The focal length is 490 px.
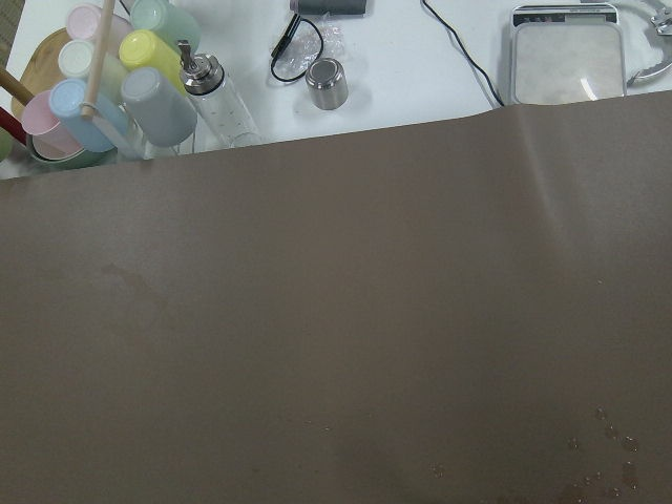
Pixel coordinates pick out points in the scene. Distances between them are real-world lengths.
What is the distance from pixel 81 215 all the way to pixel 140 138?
0.149m

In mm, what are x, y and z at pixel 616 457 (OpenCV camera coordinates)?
(243, 176, 422)

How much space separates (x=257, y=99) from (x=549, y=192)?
464 mm

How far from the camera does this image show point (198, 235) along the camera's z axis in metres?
0.573

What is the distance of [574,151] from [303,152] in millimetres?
304

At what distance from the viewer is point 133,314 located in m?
0.552

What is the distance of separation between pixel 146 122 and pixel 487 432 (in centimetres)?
53.0

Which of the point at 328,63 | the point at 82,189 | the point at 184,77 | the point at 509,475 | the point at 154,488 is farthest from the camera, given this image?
the point at 328,63

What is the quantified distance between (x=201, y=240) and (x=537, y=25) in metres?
0.545

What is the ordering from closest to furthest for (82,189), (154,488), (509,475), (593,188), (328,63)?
(509,475) < (154,488) < (593,188) < (82,189) < (328,63)

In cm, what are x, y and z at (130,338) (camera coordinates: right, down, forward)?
(-22.8, 9.3, 54.1)

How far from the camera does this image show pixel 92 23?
64.6 centimetres

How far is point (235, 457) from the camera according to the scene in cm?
47.6

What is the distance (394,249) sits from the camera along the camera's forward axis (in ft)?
1.725

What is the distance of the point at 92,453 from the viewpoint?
0.502 meters

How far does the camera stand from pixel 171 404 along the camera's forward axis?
1.661 feet

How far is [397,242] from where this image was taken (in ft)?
1.732

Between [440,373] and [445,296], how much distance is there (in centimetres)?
7.7

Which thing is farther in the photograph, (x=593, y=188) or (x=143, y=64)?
(x=143, y=64)

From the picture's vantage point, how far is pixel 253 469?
1.540 feet

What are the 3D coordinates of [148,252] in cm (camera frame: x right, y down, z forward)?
(-22.2, -0.3, 57.7)

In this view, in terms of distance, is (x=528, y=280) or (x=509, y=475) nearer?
(x=509, y=475)

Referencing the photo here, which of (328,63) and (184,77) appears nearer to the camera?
(184,77)
